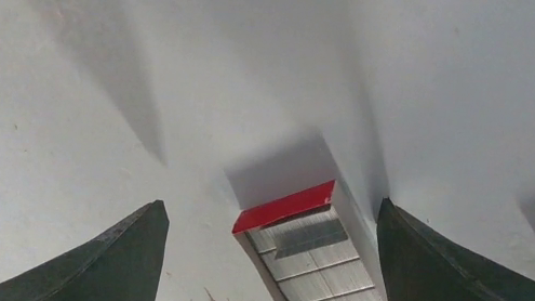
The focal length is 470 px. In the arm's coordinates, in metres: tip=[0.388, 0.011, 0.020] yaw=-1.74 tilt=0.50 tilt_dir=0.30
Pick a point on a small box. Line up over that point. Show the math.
Small box: pixel (301, 235)
Going straight down, the gripper lands at: (270, 213)
Offset right in the image ≈ 0.010 m
Offset up in the image ≈ -0.006 m
Image right, in the arm's axes = (cos(yaw), sin(yaw)) = (cos(-1.74), sin(-1.74)) = (-0.168, -0.986)
Image up, in the arm's axes = (-sin(yaw), cos(yaw)) = (0.986, -0.168)
Move = offset right * image right + offset up * image up = 0.010 * (-0.168, -0.986) + (-0.006) * (0.986, -0.168) = (-0.008, -0.009) m
Goal = tip + move = (0.388, 0.011) + (-0.008, -0.009) = (0.380, 0.002) m
Length of the move = sqrt((-0.008)^2 + (-0.009)^2) = 0.012 m
Already lined up (within 0.02 m)? 0.012 < 0.02, so yes
